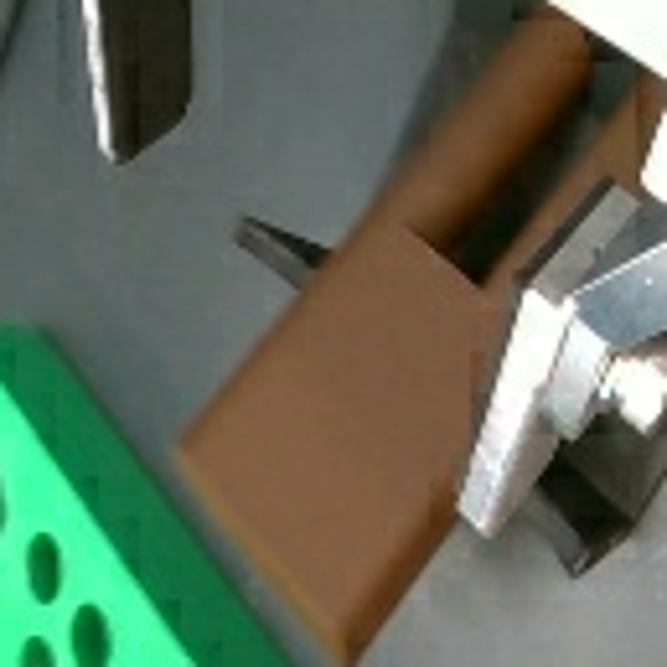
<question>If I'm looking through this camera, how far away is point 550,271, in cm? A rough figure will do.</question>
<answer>around 11 cm</answer>
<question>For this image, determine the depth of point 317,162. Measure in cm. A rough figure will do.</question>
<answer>around 32 cm</answer>
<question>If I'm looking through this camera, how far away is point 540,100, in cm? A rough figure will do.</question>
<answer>around 24 cm</answer>
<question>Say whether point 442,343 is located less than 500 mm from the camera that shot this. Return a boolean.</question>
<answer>true</answer>
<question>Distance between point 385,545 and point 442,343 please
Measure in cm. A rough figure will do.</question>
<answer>around 4 cm</answer>
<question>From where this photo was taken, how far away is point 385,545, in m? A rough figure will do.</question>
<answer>around 0.19 m</answer>
